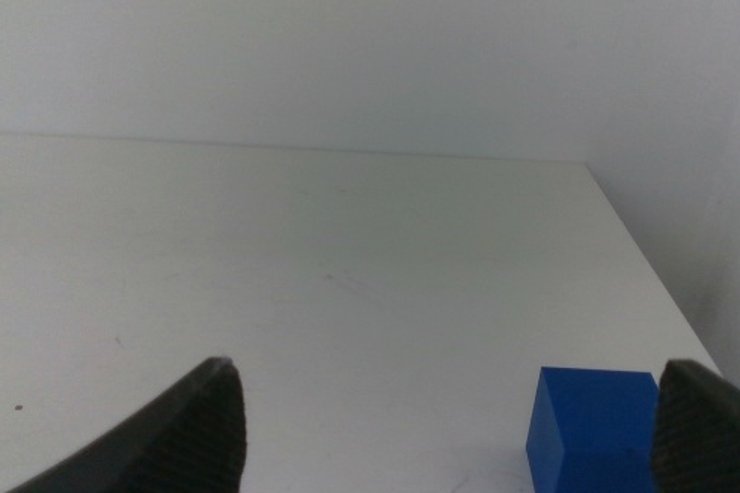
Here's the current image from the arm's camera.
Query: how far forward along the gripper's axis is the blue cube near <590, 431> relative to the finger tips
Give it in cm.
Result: 12.2 cm
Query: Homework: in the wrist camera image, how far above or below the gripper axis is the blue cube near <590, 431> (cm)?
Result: Down by 9.9 cm
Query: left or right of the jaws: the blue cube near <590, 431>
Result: Right
